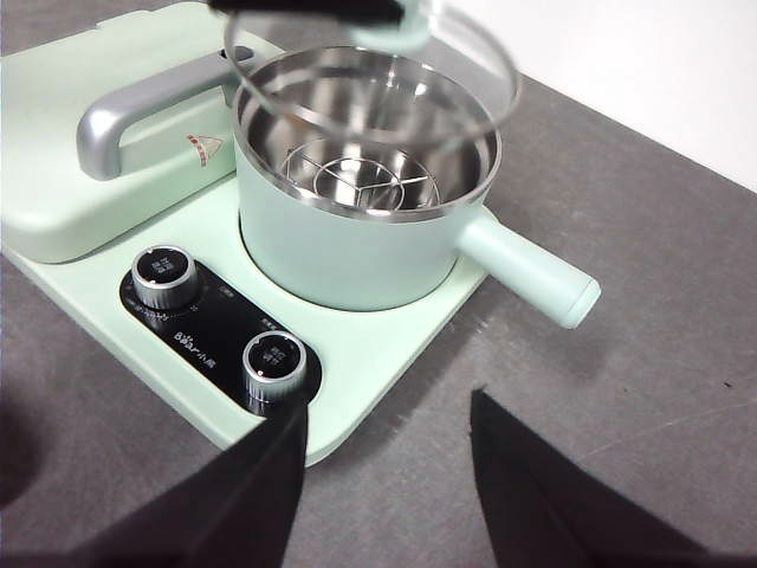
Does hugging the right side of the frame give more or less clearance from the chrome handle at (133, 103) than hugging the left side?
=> more
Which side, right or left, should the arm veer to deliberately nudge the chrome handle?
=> left
